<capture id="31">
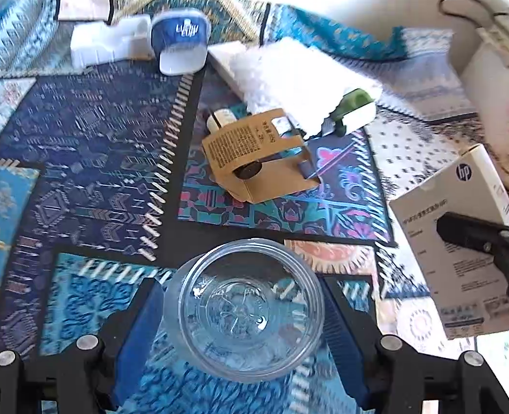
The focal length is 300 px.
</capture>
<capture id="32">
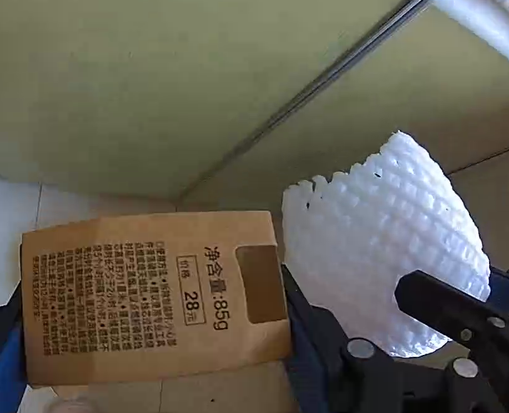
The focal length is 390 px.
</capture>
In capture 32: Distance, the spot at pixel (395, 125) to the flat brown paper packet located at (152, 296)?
The spot at pixel (395, 125) and the flat brown paper packet located at (152, 296) sit about 42.7 centimetres from each other.
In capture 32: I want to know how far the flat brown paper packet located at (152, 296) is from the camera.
The depth at the flat brown paper packet located at (152, 296) is 8.3 centimetres.
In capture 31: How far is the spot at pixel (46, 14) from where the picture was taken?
In camera coordinates, the spot at pixel (46, 14) has a depth of 30.5 centimetres.
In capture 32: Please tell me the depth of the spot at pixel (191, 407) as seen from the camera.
The spot at pixel (191, 407) appears at a camera distance of 72.7 centimetres.
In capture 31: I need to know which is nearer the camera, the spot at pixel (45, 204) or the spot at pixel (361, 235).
The nearer to the camera, of the spot at pixel (45, 204) and the spot at pixel (361, 235), is the spot at pixel (45, 204).
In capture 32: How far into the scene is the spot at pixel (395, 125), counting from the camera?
The camera is separated from the spot at pixel (395, 125) by 44.4 centimetres.
